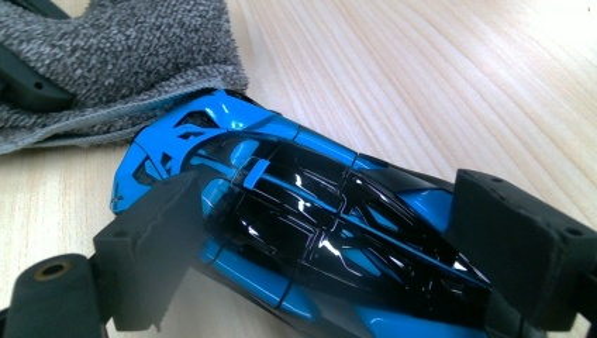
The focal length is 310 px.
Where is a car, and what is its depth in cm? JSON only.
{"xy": [324, 244], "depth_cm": 8.7}
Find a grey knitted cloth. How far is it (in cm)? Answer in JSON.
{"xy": [135, 54], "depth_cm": 12.8}
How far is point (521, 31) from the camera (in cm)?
18.0
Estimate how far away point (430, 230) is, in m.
0.08
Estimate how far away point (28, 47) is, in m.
0.12
